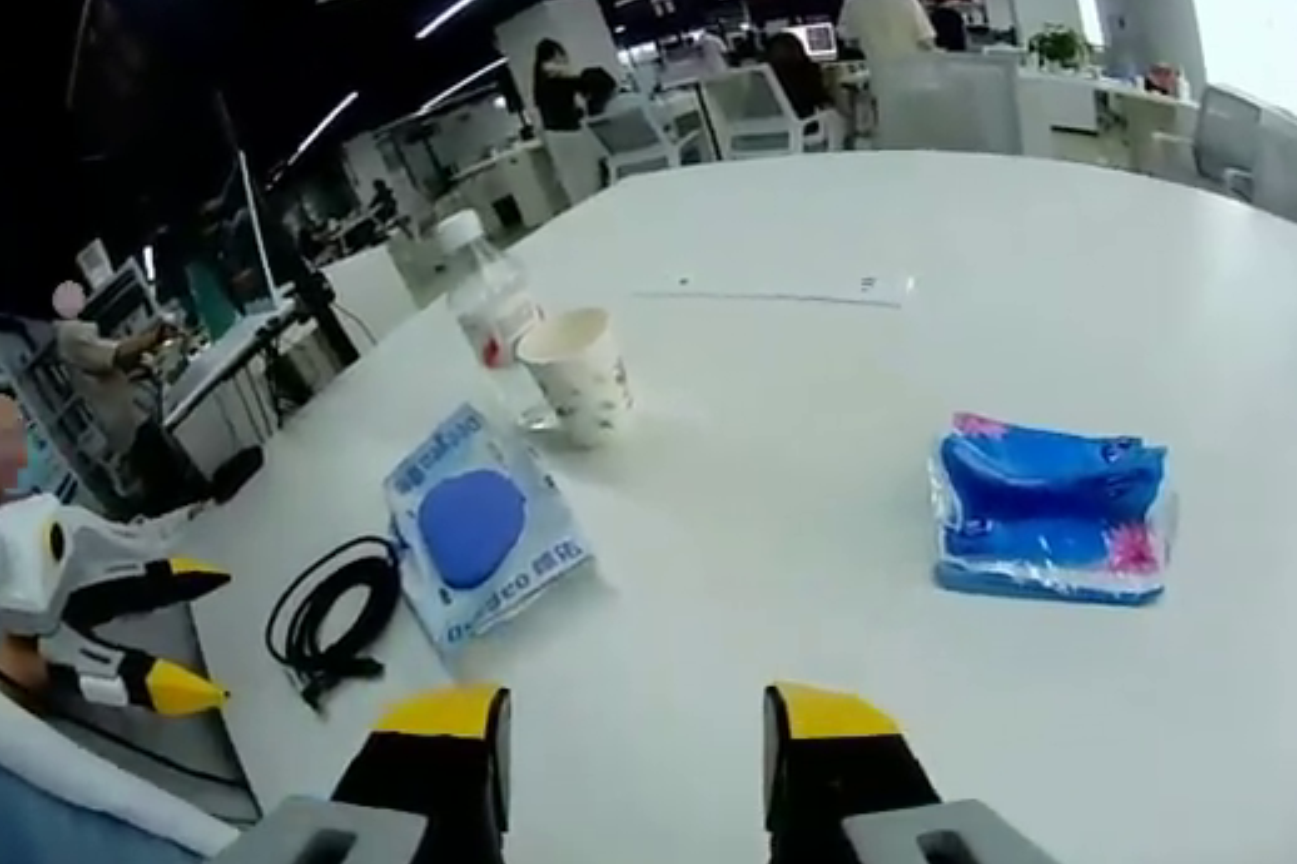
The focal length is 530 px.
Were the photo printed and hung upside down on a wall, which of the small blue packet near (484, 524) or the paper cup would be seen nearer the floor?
The paper cup

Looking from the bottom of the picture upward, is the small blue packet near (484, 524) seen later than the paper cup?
No

